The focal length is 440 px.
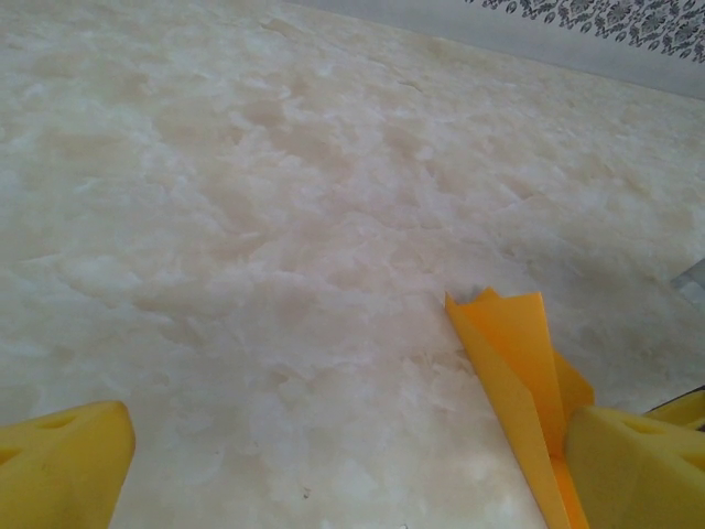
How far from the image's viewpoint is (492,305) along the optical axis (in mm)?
286

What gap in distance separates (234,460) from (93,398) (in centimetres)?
8.4

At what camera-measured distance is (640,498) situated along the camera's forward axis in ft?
0.238

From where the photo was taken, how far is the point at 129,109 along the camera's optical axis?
350 mm

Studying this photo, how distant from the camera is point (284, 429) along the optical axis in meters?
0.252

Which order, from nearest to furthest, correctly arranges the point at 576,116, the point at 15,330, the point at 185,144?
the point at 15,330 < the point at 185,144 < the point at 576,116

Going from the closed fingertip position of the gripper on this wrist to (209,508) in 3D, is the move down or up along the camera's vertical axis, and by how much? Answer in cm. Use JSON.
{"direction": "down", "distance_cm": 9.0}

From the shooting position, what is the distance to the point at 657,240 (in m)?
0.442

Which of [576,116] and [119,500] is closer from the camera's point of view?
[119,500]

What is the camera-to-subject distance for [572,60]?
2.025 feet

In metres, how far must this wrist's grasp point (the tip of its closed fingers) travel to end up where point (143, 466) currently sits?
0.182

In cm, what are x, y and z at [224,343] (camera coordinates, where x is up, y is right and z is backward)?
(-4.7, -7.5, -27.0)

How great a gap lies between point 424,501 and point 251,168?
10.57 inches

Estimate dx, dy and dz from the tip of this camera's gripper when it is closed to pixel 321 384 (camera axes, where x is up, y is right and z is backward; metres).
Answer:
(-0.038, -0.016, -0.178)

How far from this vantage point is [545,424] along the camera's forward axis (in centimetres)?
26.6

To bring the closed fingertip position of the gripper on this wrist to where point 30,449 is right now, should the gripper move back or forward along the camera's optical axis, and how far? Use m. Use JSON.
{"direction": "back", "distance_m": 0.023}

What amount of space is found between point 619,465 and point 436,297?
0.833 ft

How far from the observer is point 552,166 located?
0.461 metres

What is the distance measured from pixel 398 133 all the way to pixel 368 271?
0.167m

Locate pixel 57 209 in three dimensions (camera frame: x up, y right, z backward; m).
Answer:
(0.039, -0.193, -0.287)

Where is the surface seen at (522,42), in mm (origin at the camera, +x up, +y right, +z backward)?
(311, 244, -591)

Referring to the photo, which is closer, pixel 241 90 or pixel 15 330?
pixel 15 330

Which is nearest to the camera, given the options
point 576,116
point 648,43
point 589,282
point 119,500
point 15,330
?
point 119,500

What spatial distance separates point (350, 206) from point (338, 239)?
3.7cm

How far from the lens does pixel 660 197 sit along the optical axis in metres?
0.485

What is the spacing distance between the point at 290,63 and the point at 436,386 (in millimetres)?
343

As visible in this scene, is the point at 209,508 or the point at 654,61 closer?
the point at 209,508
